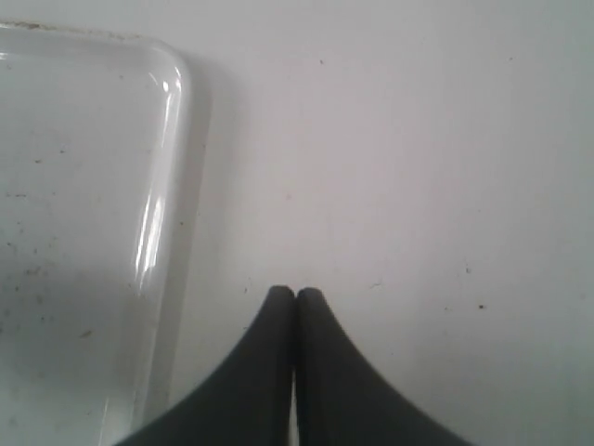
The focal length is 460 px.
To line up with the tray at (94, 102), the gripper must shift left.
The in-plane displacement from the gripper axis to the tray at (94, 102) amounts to 10.4 cm to the left and 3.7 cm up.
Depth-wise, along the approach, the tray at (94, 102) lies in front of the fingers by 14.6 cm.
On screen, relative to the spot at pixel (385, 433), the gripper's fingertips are higher.
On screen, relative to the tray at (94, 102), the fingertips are lower.
